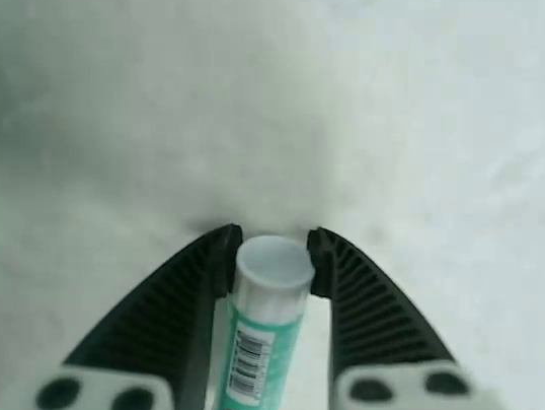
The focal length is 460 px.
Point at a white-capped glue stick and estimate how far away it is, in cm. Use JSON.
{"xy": [275, 271], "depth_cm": 12.3}
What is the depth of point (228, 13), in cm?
11.8
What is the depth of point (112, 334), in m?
0.092
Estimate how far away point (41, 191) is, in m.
0.142
